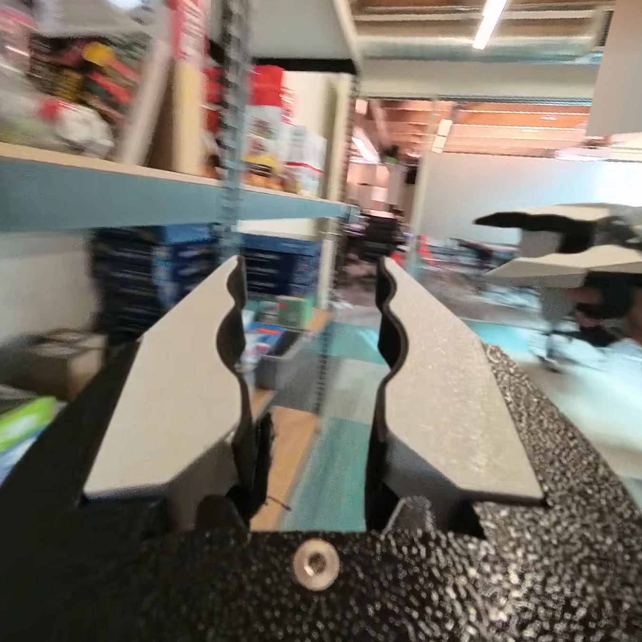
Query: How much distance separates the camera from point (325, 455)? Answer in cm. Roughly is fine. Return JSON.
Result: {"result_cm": 189}
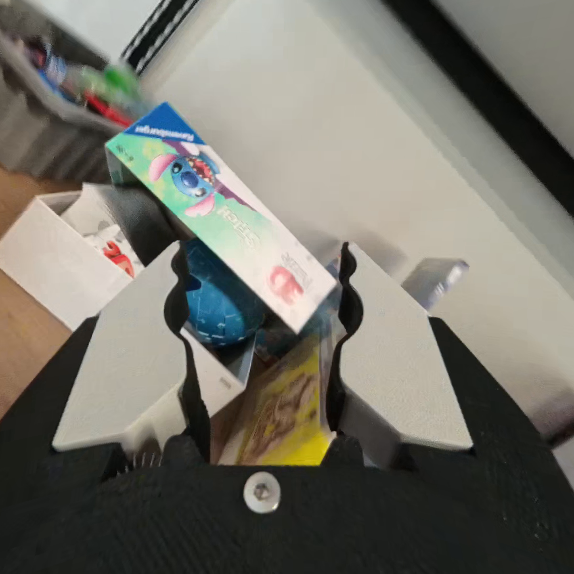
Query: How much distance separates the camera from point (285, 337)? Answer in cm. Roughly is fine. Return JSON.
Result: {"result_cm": 45}
